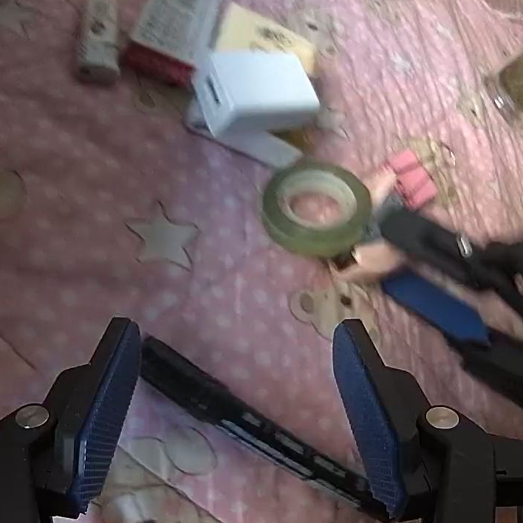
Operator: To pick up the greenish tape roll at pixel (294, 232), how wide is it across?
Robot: 48 millimeters
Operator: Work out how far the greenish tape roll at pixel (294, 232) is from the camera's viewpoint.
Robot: 191 millimeters
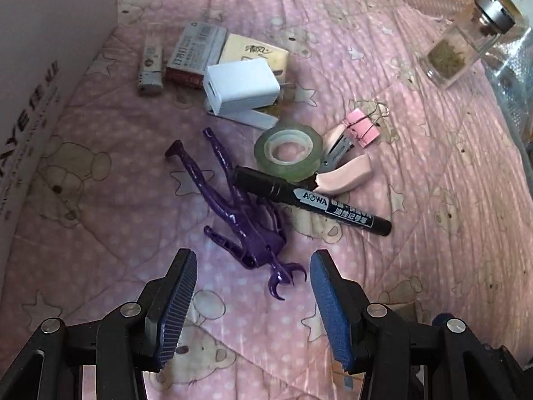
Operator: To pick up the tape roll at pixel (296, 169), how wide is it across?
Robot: 47 millimeters
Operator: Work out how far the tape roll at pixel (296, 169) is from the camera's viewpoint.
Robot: 184 millimeters
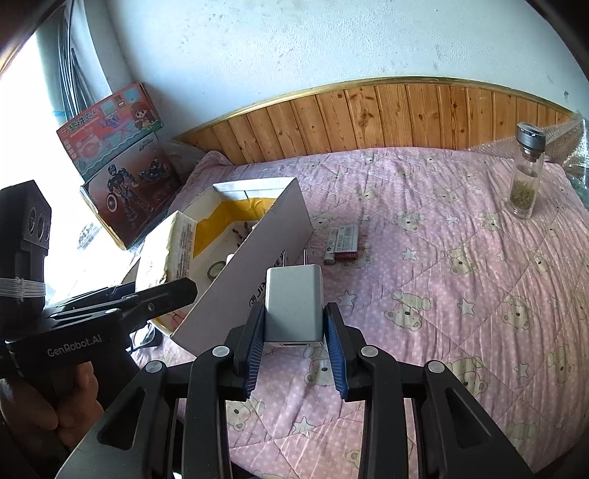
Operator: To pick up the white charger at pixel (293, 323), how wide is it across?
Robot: 30 millimeters
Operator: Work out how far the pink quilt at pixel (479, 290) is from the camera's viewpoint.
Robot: 240 millimeters
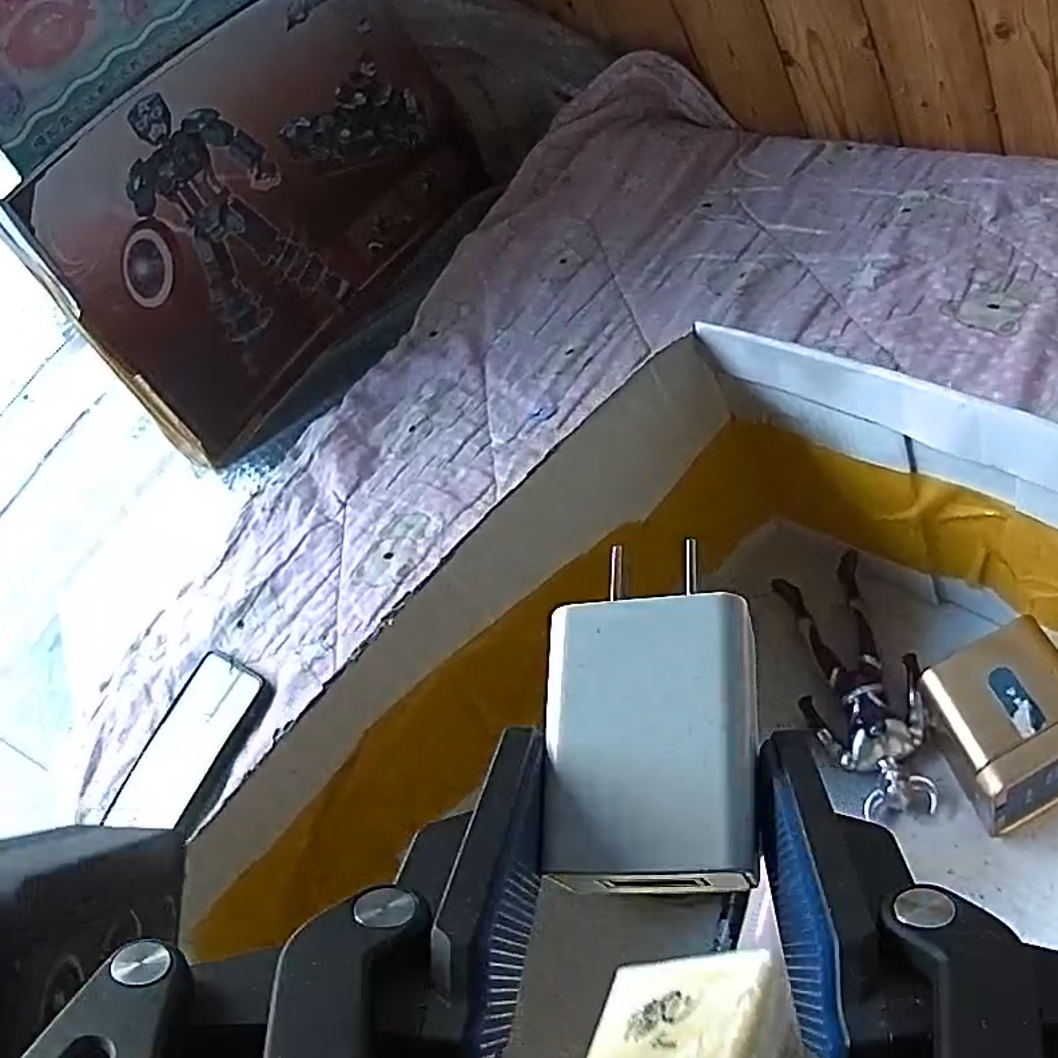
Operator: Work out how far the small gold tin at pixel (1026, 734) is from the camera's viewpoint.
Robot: 231 millimeters
